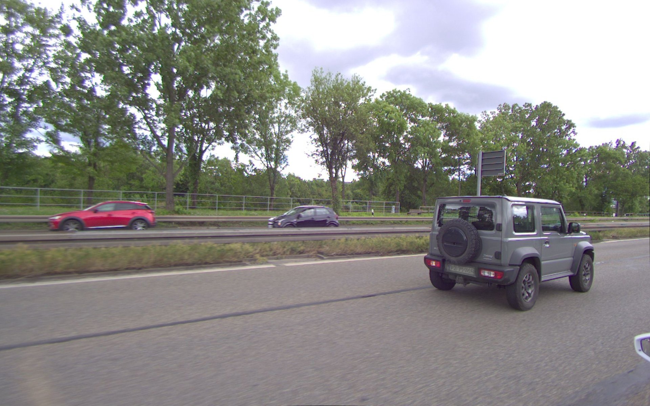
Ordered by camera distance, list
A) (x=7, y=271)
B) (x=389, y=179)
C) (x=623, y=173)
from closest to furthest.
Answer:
1. (x=7, y=271)
2. (x=389, y=179)
3. (x=623, y=173)

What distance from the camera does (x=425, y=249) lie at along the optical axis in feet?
14.7

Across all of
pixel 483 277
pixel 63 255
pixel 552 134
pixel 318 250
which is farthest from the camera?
pixel 552 134

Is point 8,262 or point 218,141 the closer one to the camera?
point 8,262

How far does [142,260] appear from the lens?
7339 mm

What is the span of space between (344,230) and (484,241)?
6538mm

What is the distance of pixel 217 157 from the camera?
96.0ft

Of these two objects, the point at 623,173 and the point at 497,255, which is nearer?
the point at 497,255

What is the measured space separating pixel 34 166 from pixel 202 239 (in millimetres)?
21730

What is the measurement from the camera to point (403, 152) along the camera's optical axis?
4167 cm

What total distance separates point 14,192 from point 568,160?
6304cm

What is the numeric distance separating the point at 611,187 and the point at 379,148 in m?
62.3

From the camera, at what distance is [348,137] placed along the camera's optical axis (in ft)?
80.9

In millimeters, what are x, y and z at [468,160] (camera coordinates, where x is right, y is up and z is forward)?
(18851, 5736, 44460)

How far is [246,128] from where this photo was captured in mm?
19525

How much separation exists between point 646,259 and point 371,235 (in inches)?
332

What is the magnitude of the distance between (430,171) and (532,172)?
61.4 ft

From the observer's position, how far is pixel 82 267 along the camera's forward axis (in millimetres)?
6671

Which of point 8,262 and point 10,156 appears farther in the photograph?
point 10,156

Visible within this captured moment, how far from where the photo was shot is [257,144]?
34422 mm

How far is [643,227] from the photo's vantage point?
75.8 ft

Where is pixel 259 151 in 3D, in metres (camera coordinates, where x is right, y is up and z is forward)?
(-6.81, 5.18, 33.51)

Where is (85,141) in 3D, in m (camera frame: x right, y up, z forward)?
(-17.42, 4.46, 24.02)
